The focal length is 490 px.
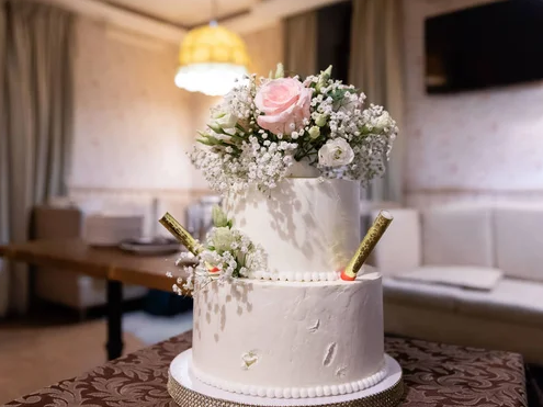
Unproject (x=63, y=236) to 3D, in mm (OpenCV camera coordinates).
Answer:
(-1646, 261, 3903)

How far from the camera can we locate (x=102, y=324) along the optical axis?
391 cm

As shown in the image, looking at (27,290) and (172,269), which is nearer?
(172,269)

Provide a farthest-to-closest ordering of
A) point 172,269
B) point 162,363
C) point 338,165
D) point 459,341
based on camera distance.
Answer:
point 459,341
point 172,269
point 162,363
point 338,165

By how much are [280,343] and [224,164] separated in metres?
0.39

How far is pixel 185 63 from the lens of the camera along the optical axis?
3.57 metres

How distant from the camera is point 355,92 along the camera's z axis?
1.06 m

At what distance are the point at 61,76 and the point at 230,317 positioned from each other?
13.5ft

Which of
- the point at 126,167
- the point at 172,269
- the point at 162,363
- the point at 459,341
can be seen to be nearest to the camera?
the point at 162,363

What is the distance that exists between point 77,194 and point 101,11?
1.72 m

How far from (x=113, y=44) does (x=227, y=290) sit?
4670 mm

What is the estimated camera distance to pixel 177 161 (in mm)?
5665

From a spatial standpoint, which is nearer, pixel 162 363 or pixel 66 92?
pixel 162 363

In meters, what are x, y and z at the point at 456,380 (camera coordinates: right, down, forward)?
(0.41, 0.39, 1.06)

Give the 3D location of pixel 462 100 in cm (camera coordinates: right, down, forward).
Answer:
(146, -79, 371)

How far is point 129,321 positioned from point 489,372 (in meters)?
3.36

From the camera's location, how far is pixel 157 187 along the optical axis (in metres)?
5.46

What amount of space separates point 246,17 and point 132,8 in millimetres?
1144

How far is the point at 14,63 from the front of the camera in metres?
4.11

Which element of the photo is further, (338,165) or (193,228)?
(193,228)

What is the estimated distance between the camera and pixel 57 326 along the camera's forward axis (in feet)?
12.6

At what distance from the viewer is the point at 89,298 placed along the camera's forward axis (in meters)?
3.94

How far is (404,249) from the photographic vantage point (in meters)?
3.41
